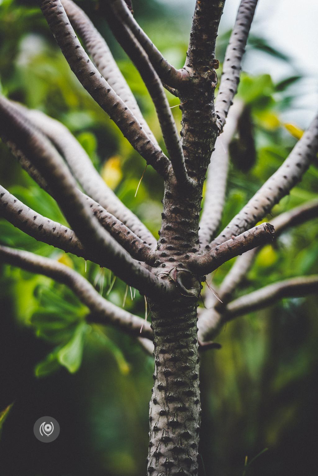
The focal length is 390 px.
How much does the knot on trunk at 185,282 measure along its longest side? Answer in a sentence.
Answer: Lengthwise, the knot on trunk at 185,282 comes in at around 0.029 m.
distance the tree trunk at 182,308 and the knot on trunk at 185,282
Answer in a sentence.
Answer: A straight line from the tree trunk at 182,308 to the knot on trunk at 185,282 would be 0.020 m long.
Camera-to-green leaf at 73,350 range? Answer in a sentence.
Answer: The estimated depth of the green leaf at 73,350 from the camera is 0.501 m.
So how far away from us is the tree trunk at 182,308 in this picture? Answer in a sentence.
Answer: The distance between the lens and the tree trunk at 182,308 is 0.295 m.
